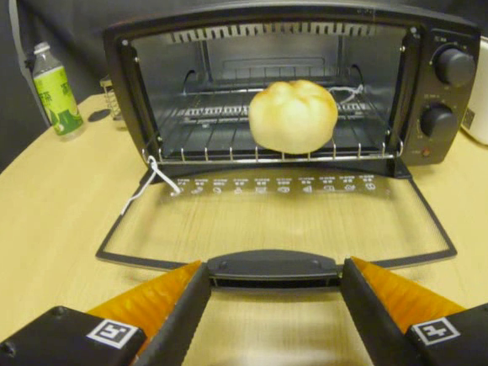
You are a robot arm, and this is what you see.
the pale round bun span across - 3 inches.
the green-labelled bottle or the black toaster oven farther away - The green-labelled bottle.
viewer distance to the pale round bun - 8 inches.
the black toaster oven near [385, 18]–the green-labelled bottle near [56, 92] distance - 19 inches.
